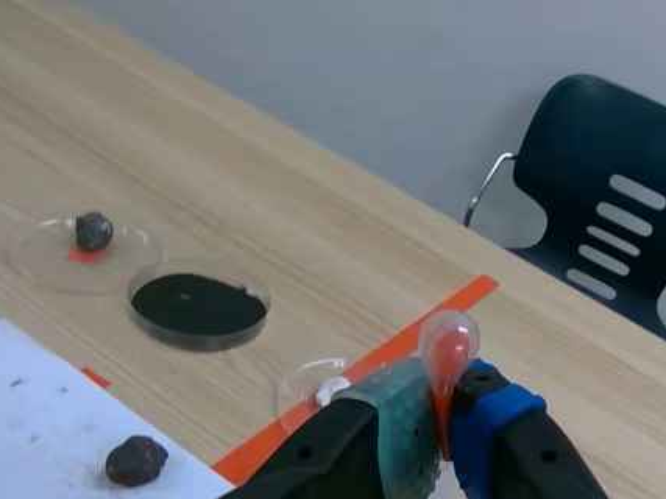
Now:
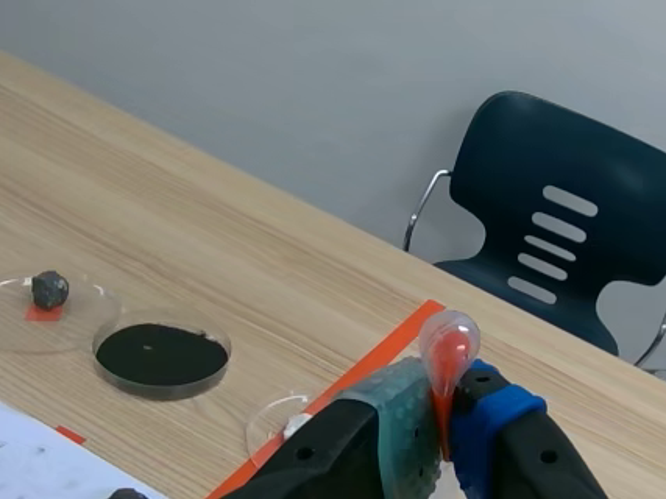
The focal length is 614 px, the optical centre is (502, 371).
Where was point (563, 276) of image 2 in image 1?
[625, 271]
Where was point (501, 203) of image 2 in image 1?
[565, 190]
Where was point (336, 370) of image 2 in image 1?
[378, 336]
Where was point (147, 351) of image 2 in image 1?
[184, 300]
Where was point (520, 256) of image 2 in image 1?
[581, 248]
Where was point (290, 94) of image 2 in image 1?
[360, 70]
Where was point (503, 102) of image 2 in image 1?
[574, 85]
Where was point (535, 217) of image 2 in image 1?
[600, 207]
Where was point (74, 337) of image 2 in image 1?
[111, 280]
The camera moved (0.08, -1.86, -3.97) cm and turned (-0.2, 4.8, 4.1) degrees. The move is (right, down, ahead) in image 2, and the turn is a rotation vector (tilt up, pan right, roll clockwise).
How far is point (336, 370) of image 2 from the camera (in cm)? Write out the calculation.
Match in image 1: (378, 336)
Lens distortion: small
Corrected for the turn = (378, 336) rotated by (0.2, -4.8, -4.1) degrees = (321, 344)
Disparity in y = 344 - 370 = -26 px
Pixels from centre = 344 - 371 = -27 px
Depth = (focal length * move down - pixels from centre * move ahead) / disparity = (614 * (-1.86) - (-27) * (-3.97)) / (-26) = (-1142.04 - 107.19) / (-26) = -1249.23 / (-26) = 48.0 cm
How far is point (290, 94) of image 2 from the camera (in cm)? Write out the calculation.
Match in image 1: (360, 70)
Lens distortion: small
Corrected for the turn = (360, 70) rotated by (0.2, -4.8, -4.1) degrees = (282, 73)
Disparity in y = 73 - 94 = -21 px
Pixels from centre = 73 - 371 = -298 px
Depth = (focal length * move down - pixels from centre * move ahead) / disparity = (614 * (-1.86) - (-298) * (-3.97)) / (-21) = (-1142.04 - 1183.06) / (-21) = -2325.1 / (-21) = 110.7 cm
